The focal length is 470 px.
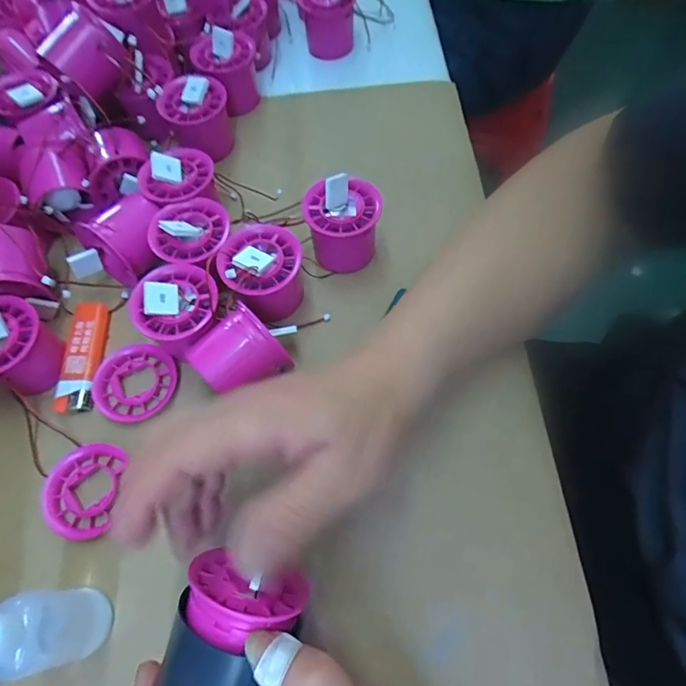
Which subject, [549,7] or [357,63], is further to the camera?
[549,7]

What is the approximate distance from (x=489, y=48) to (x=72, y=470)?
2.526 ft

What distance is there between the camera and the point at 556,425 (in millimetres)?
299

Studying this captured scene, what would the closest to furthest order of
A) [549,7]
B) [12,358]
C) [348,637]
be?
[348,637]
[12,358]
[549,7]

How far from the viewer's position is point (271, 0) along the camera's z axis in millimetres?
483

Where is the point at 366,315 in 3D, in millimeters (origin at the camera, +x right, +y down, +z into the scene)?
(17, -20, 349)

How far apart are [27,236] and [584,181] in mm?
384

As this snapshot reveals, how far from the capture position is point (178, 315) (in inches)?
11.96

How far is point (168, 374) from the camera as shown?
0.33m

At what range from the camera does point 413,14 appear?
1.635ft

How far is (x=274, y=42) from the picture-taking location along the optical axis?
0.48 m

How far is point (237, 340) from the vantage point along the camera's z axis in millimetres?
287

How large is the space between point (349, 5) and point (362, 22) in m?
0.03

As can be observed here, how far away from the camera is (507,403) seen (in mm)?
313

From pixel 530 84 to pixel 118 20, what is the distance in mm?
694

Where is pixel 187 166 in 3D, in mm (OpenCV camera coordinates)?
(-118, -134, 359)

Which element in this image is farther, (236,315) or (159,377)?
(159,377)

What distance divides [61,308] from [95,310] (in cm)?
3.0

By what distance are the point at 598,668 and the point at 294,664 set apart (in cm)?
17.3

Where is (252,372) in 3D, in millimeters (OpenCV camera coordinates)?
(-56, 18, 290)

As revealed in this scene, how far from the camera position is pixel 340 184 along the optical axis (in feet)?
1.10

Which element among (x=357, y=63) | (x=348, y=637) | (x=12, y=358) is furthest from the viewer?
(x=357, y=63)

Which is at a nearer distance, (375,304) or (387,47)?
(375,304)
